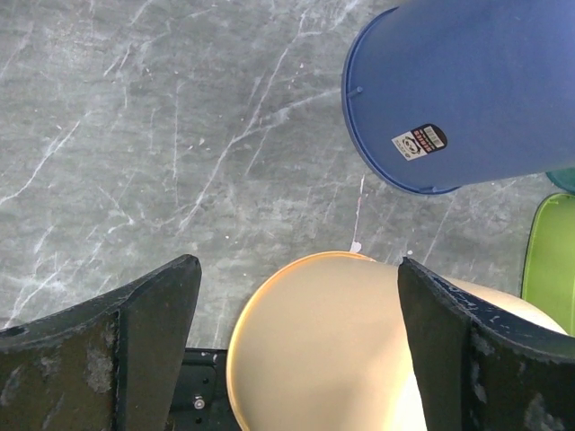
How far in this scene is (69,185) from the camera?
1.205ft

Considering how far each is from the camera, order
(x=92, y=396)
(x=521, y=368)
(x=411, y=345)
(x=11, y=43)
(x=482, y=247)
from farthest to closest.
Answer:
(x=482, y=247)
(x=11, y=43)
(x=411, y=345)
(x=92, y=396)
(x=521, y=368)

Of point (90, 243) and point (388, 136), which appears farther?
point (388, 136)

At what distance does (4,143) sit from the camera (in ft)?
1.153

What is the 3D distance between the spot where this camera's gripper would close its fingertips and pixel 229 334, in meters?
0.295

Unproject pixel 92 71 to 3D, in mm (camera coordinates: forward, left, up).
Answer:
(372, 181, 134)

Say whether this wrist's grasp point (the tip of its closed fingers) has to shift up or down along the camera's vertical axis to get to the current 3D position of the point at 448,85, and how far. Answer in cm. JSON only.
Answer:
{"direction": "up", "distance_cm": 12.8}

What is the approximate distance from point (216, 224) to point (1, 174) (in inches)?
7.45

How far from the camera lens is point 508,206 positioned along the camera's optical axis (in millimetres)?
546

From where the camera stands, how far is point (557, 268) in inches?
20.36

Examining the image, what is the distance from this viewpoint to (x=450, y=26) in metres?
0.309

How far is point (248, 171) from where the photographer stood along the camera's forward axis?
1.381 ft

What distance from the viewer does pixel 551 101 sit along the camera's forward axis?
0.261 meters

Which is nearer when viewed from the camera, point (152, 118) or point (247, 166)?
point (152, 118)

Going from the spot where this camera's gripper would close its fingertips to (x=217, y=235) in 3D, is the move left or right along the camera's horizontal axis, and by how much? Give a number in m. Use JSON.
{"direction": "left", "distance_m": 0.076}

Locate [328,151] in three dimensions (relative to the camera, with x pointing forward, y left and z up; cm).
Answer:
(45.1, -4.9, 7.5)

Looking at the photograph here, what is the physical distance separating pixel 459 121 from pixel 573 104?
0.290 feet

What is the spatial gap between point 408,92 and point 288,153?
14.4 centimetres

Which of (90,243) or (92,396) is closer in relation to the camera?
(92,396)

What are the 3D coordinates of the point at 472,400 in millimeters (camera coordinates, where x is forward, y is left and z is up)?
(77, -38, -39)

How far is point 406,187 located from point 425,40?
0.188 m

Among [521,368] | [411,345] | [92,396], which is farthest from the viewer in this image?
[411,345]

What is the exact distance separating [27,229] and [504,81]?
16.39 inches

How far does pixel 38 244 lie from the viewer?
1.181ft

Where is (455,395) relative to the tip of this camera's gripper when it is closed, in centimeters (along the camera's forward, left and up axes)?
(-6.4, -3.4, -2.3)

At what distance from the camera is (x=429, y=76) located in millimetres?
334

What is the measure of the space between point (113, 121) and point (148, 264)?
5.54 inches
